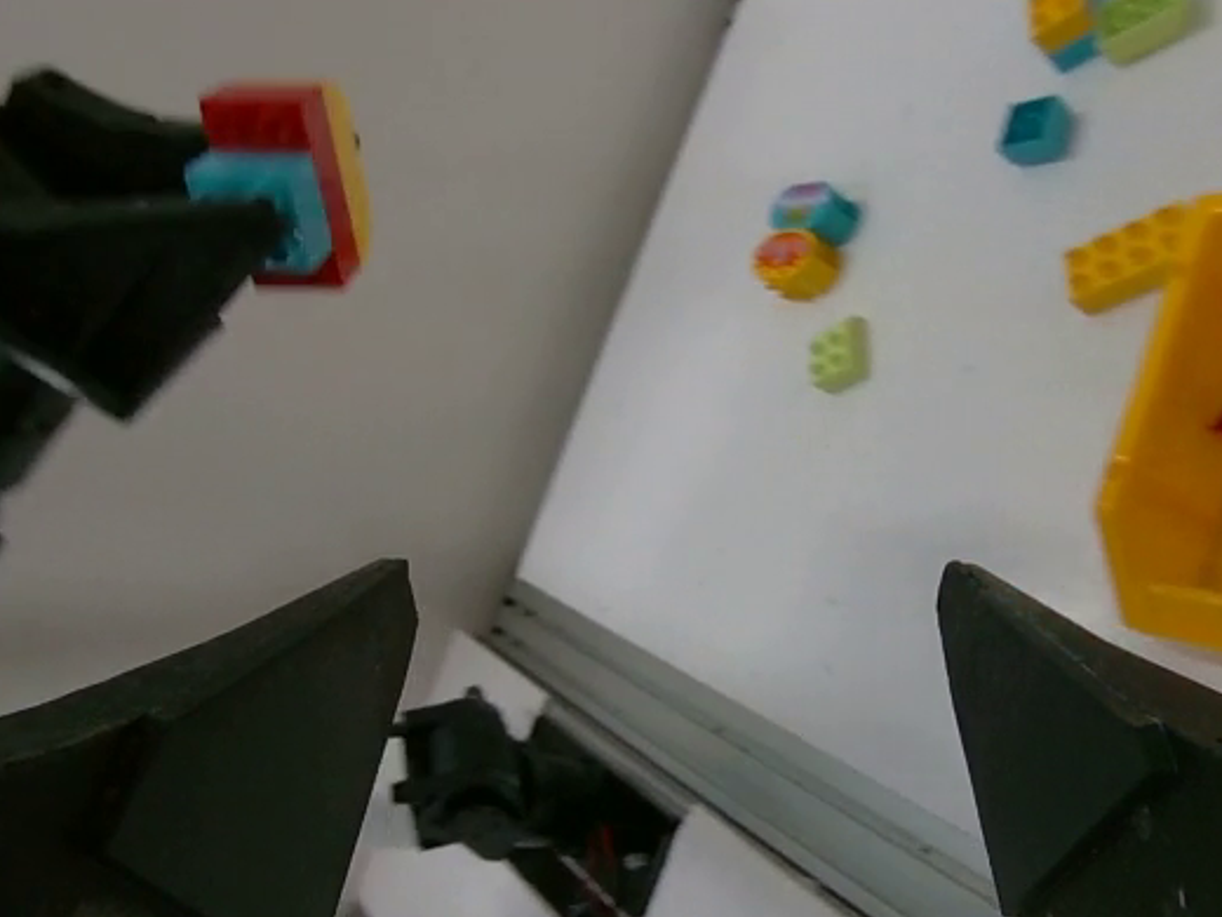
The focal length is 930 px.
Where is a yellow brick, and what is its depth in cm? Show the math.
Location: (1129, 259)
Opposite edges: (1117, 230), (1145, 290)
Apparent span = √((1145 − 1117)² + (290 − 230)²) = 66 px
Physical span ≈ 3.4 cm
Distance = focal length × physical span / apparent span = 930 × 3.4 / 66 = 47.9 cm
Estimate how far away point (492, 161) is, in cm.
86.4
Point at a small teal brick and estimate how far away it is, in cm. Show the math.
Location: (1042, 125)
Opposite edges: (1004, 131), (1072, 131)
Apparent span = 1072 − 1004 = 68 px
Physical span ≈ 3.8 cm
Distance = focal length × physical span / apparent span = 930 × 3.8 / 68 = 52.0 cm
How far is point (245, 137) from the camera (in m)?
0.28
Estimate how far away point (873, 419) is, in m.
0.59
